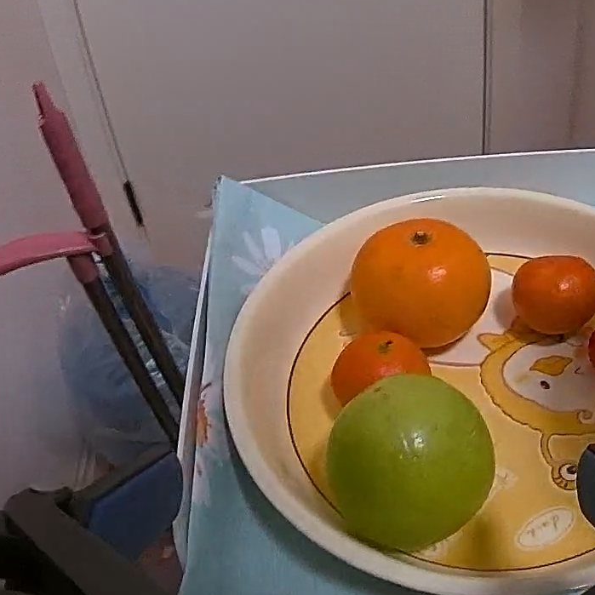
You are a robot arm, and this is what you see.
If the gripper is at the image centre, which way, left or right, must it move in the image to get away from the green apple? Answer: Left.
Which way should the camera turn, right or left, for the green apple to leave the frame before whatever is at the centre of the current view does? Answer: Left.
